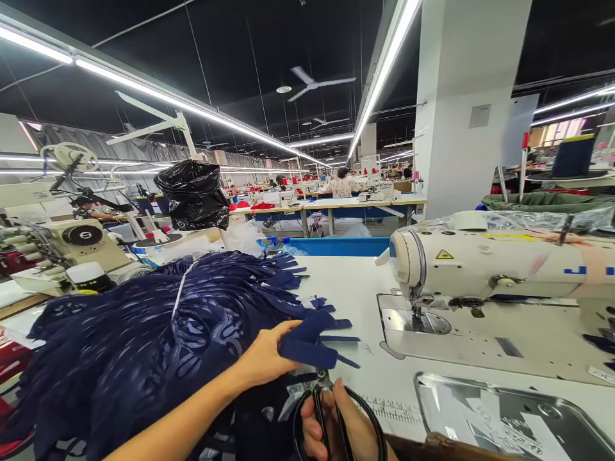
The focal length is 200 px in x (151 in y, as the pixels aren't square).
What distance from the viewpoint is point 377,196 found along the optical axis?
2.13 meters

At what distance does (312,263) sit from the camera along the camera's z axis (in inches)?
28.91

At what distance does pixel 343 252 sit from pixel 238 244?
0.51 m

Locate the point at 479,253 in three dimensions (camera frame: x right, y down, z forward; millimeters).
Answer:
(228, 41, 304)

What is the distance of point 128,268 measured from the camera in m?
0.57

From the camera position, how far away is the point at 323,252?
1046 millimetres

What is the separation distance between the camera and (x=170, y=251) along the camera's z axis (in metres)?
0.95

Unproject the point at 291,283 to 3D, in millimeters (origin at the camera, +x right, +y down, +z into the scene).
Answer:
(-49, 205, 588)

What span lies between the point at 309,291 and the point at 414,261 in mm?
315

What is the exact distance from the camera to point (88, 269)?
0.45 meters

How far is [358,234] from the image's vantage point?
2008 millimetres

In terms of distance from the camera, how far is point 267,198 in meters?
2.38

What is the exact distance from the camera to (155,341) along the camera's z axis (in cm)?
29.9

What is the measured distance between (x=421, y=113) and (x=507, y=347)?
10.190ft

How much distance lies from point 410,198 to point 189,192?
2.22 metres

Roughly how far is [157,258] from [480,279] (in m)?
1.11

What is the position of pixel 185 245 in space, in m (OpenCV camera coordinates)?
(-0.632, 0.101, 0.985)

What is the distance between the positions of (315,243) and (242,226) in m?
0.37
